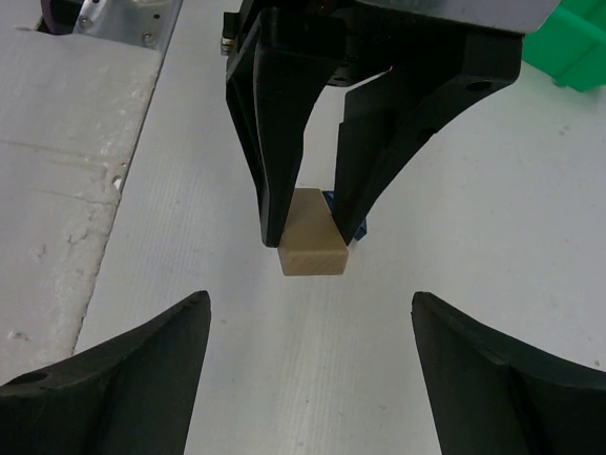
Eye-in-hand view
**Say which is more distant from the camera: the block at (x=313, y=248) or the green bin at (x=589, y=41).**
green bin

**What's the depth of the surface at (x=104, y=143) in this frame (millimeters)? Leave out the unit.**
392

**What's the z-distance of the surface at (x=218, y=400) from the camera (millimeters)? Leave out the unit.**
341

